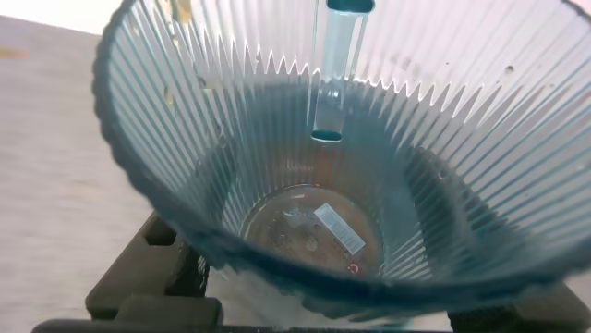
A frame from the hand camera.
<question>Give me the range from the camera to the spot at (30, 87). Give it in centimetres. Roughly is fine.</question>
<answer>28 centimetres</answer>
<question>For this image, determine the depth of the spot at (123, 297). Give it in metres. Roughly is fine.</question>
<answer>0.06 metres</answer>
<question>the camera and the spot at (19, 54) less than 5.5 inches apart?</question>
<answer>nope</answer>
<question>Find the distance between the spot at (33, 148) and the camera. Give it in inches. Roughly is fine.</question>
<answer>10 inches</answer>
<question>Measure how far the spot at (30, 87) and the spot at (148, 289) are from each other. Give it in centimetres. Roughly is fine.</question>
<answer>32 centimetres</answer>
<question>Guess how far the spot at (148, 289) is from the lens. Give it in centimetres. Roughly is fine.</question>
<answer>7 centimetres</answer>
